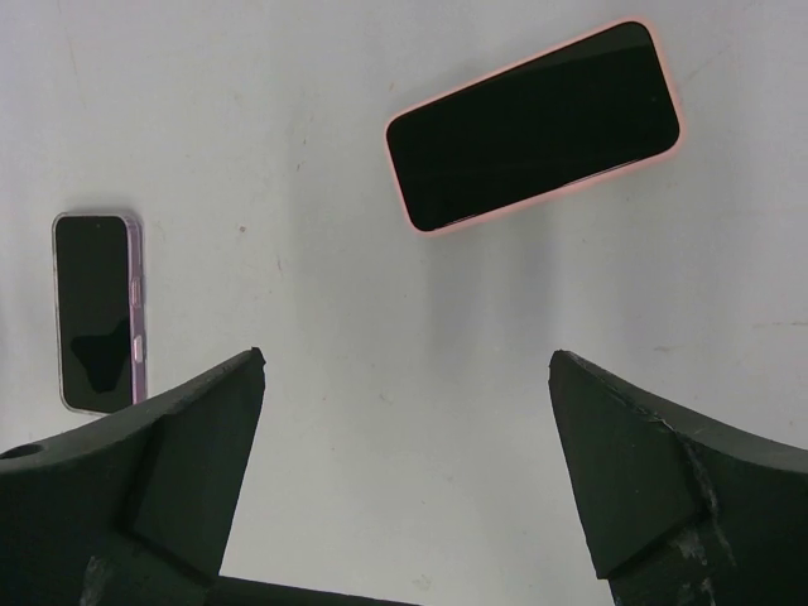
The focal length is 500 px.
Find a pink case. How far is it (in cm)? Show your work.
Position in the image: (533, 125)
Endpoints: (396, 175), (665, 80)
Span in pixels = √((665 − 396)² + (175 − 80)²) = 285 px
Actual span ≈ 14.8 cm
Depth = focal length × actual span / span in pixels = 500 × 14.8 / 285 = 26.0 cm
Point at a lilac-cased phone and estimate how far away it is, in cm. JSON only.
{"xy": [95, 312], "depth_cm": 36.5}
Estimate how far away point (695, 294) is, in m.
0.25
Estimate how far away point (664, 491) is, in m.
0.08
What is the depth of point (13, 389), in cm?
40.5
